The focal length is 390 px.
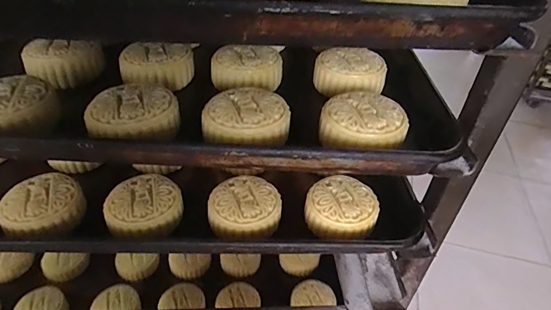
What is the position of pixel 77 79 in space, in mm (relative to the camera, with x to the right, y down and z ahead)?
(-186, -71, 371)

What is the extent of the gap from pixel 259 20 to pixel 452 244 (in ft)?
5.78

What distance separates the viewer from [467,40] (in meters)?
0.23

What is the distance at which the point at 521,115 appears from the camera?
2.50 meters

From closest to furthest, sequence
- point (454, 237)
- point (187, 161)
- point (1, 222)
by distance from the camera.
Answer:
point (187, 161) < point (1, 222) < point (454, 237)

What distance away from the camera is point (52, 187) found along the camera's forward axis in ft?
1.16

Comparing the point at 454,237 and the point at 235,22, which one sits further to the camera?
the point at 454,237

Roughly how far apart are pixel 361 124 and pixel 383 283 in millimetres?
231

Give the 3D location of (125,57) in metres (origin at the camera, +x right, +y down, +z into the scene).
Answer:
(-0.138, -0.090, 0.361)

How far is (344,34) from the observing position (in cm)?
21.8

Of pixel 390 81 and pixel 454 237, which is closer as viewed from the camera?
pixel 390 81

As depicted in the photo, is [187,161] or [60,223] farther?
[60,223]

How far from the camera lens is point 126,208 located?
1.119 ft

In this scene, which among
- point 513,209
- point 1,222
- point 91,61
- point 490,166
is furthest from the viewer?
point 490,166

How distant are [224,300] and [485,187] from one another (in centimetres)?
185.3

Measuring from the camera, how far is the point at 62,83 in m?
0.36

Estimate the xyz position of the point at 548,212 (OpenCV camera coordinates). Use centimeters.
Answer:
(136.7, 28.7, 196.8)

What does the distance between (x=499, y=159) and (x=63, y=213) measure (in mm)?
2273

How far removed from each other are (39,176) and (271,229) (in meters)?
0.22

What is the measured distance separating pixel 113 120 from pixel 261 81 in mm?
135

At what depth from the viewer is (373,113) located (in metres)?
0.30

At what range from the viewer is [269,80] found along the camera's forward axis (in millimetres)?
363

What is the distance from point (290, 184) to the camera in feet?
1.45
